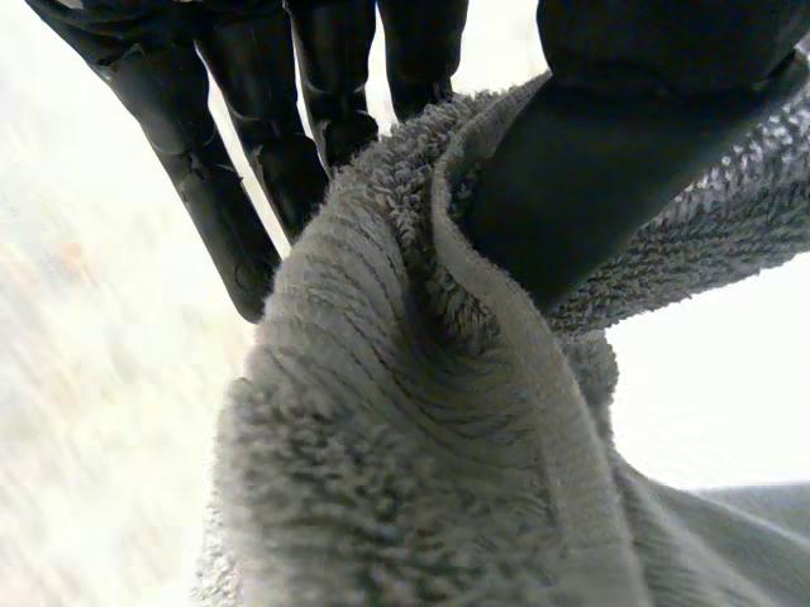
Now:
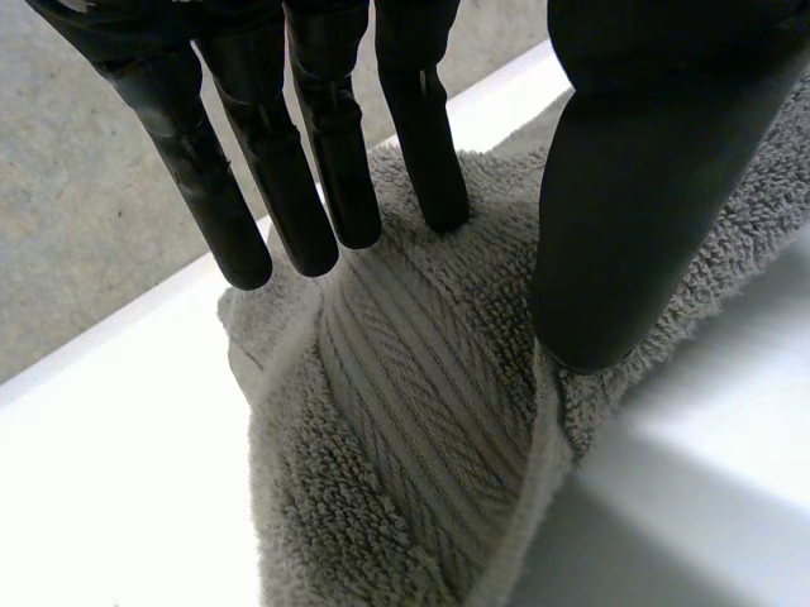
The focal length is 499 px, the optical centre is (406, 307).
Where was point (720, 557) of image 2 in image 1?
out of view
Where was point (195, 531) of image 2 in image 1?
out of view
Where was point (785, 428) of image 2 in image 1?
out of view
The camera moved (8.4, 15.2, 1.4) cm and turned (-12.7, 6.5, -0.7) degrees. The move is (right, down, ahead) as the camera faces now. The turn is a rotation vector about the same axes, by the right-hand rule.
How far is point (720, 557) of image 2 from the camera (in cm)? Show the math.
In image 1: out of view, so can't triangulate
Depth by eye ≈ 20.4 cm
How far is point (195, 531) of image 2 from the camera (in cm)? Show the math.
In image 1: out of view, so can't triangulate
Depth by eye ≈ 26.4 cm
